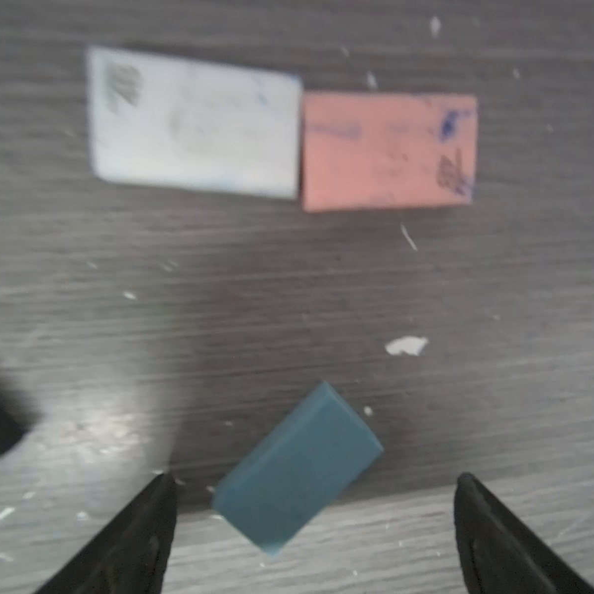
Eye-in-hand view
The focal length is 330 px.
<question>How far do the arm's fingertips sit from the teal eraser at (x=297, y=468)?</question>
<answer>About 1.2 centimeters.</answer>
